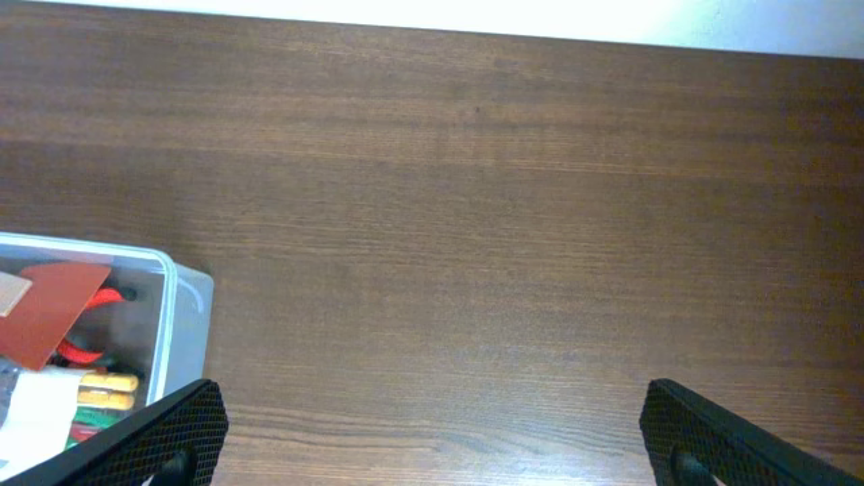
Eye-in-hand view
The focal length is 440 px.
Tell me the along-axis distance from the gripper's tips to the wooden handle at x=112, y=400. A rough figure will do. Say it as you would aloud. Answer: Twenty centimetres.
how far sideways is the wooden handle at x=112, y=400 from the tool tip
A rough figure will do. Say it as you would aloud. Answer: Twenty-six centimetres left.
